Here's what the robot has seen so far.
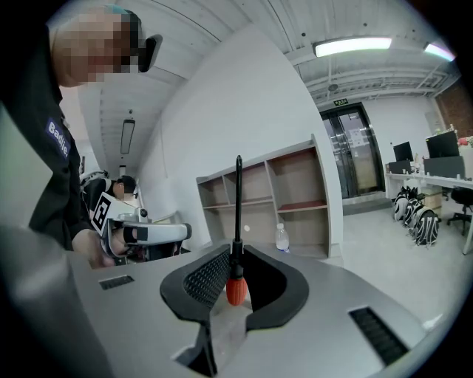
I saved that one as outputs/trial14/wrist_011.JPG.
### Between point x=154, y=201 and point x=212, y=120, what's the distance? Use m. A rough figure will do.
~2.15 m.

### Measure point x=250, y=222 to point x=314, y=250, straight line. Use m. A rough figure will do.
~0.45 m.

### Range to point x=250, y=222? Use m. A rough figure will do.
~0.80 m.

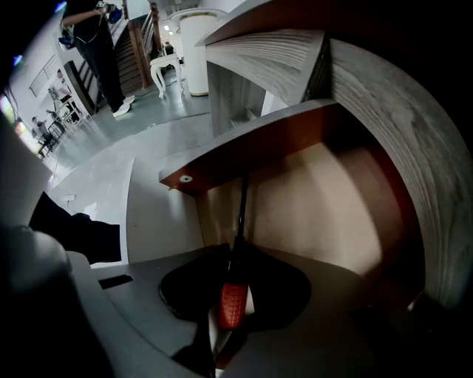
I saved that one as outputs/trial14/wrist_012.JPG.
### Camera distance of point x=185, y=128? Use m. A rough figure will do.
~0.66 m.

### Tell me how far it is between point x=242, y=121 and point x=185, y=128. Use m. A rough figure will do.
~0.38 m.

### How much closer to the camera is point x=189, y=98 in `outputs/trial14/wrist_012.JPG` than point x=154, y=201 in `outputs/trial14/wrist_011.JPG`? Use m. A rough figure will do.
1.32 m.

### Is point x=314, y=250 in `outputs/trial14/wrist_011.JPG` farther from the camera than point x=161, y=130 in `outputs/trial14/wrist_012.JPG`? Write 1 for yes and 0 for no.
0

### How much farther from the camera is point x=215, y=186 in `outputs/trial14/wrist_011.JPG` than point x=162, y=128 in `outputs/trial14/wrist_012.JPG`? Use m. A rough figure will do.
0.34 m.

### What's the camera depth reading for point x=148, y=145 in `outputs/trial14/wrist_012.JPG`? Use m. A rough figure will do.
~0.64 m.

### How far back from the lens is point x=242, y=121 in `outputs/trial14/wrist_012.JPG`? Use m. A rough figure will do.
~0.67 m.

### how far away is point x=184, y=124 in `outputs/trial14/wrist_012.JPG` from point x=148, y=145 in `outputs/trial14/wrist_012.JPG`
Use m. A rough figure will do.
~0.31 m.

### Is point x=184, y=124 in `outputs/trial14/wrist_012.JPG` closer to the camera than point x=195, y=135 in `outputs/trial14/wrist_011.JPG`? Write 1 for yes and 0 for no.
1

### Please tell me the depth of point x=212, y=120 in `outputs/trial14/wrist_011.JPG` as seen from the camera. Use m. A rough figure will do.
~0.88 m.

